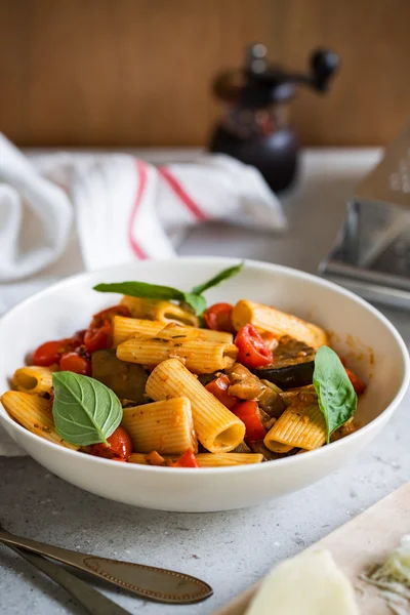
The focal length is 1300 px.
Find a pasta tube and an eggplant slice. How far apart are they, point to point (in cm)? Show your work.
Pasta tube: pixel (208, 459), depth ≈ 50.9 cm
Eggplant slice: pixel (289, 364), depth ≈ 55.2 cm
Offset in the image plane ≈ 4.9 cm
Depth offset = 55.2 − 50.9 = 4.3 cm
Straight-line distance = √(offset in the image plane² + depth offset²) = √(4.9² + 4.3²) = 6.5 cm
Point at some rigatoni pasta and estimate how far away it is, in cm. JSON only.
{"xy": [179, 350], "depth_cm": 54.6}
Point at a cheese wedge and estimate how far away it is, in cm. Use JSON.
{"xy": [305, 588], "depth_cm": 45.4}
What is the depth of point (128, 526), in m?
0.52
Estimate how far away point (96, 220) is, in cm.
69.5
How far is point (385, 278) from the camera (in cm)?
66.9
